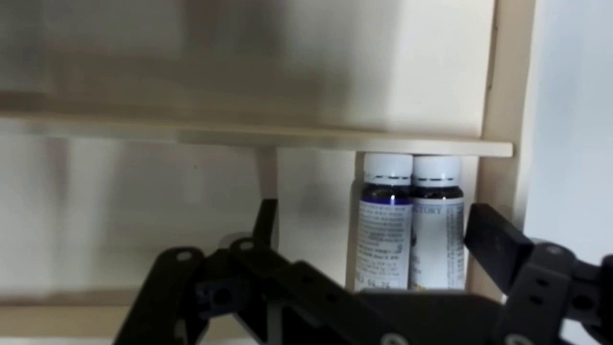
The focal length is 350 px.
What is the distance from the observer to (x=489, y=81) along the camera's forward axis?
168 millimetres

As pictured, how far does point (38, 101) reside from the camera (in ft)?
0.506

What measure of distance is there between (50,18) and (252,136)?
0.101 metres

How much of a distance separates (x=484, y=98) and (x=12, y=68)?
0.705ft

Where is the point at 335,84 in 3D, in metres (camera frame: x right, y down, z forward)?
(0.013, -0.042, 0.165)

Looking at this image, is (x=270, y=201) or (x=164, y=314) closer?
(x=164, y=314)

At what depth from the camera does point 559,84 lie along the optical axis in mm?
180

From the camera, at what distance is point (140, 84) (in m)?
0.158

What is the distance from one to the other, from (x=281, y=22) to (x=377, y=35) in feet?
0.147

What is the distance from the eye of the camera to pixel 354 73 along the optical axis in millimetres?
165

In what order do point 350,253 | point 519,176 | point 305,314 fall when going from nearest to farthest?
point 305,314 < point 519,176 < point 350,253

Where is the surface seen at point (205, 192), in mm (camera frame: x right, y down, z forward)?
(-48, 9, 164)

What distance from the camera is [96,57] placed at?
0.155 metres

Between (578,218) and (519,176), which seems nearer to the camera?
(519,176)

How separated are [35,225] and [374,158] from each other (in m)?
0.156

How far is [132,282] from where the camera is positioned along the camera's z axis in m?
0.166

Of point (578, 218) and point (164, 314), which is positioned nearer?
point (164, 314)

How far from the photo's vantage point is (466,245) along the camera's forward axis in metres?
0.160

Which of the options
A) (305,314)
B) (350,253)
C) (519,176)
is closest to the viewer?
(305,314)

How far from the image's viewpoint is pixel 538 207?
184 millimetres

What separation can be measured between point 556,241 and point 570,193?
0.026 meters

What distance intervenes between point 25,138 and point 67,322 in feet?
0.275

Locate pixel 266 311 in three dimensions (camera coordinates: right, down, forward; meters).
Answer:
(-0.012, 0.038, 0.098)
